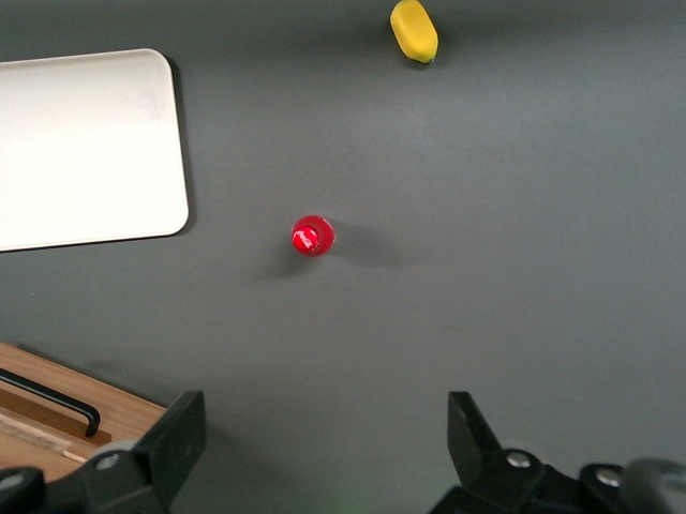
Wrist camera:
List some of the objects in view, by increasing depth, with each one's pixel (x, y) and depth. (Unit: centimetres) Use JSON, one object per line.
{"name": "yellow mango", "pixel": [415, 33], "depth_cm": 56.1}
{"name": "white tray", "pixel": [90, 148], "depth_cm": 61.5}

